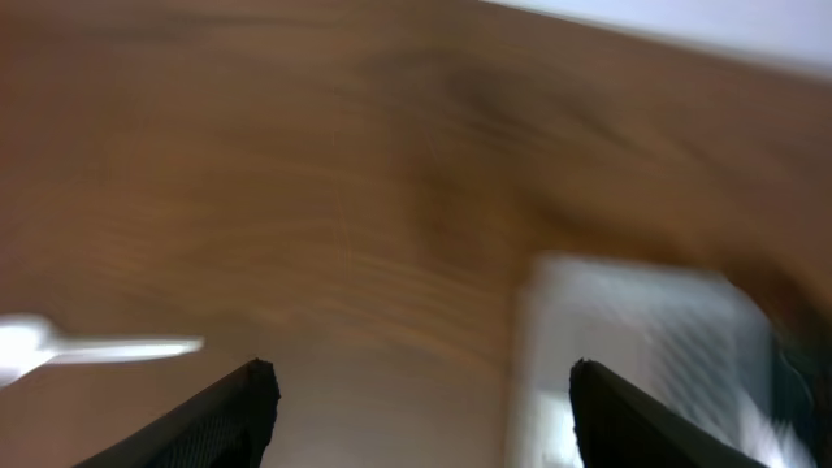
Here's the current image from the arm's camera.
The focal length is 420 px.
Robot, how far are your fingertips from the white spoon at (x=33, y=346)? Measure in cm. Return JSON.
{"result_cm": 37.3}
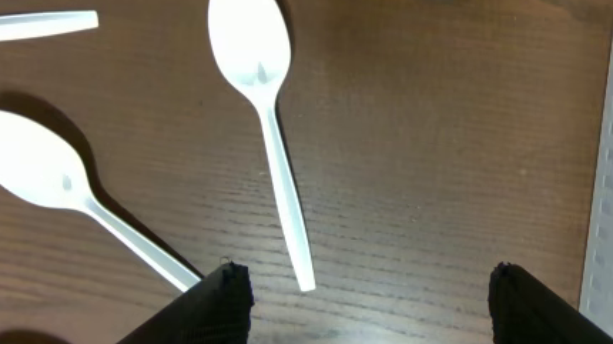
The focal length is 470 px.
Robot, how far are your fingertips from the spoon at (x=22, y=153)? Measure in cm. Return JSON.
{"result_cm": 21.5}
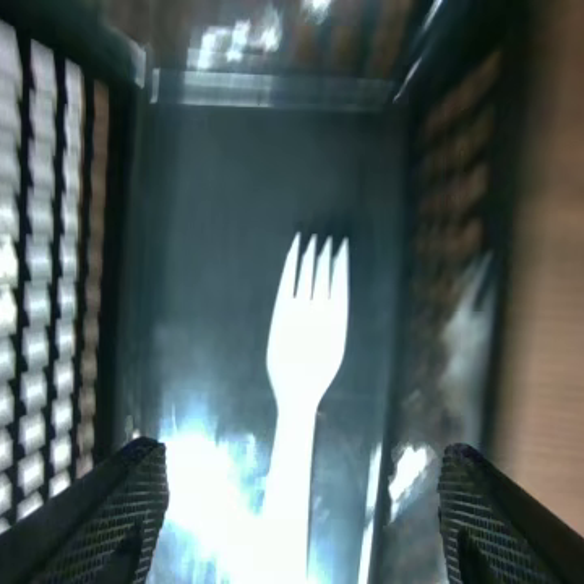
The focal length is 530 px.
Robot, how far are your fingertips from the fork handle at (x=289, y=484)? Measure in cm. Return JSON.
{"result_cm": 11.7}
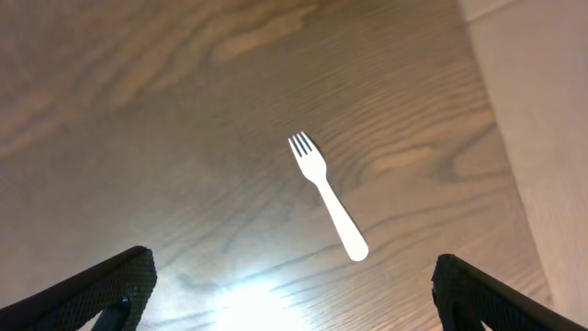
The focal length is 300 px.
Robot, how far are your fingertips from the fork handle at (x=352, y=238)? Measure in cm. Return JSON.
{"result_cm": 25.5}
